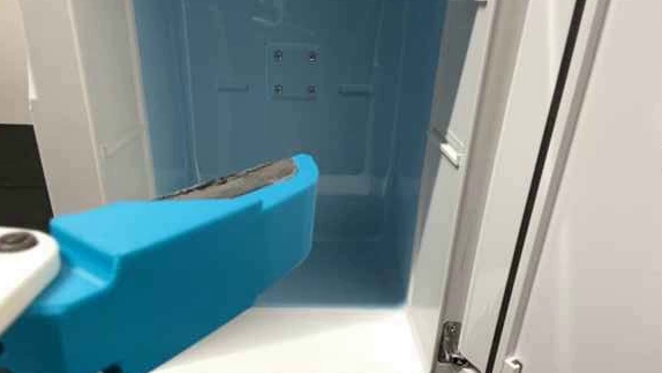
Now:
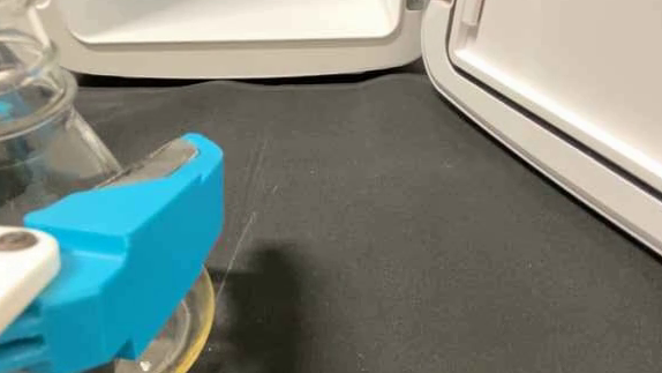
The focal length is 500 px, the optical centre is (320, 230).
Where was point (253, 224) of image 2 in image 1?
out of view
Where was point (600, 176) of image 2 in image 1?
out of view
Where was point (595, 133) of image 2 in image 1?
out of view
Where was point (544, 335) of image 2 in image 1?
out of view
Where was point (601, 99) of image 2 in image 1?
out of view
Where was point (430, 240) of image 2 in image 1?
out of view
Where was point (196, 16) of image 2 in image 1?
[244, 342]
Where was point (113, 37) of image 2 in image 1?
[169, 371]
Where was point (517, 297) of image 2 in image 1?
out of view
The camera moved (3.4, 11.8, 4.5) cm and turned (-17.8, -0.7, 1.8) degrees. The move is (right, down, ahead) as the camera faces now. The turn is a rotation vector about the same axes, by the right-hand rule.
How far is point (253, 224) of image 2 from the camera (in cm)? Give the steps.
Match in image 1: out of view, so can't triangulate
Estimated depth ~ 24.4 cm
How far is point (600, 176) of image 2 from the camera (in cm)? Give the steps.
Match in image 1: out of view, so can't triangulate
Estimated depth ~ 22.9 cm
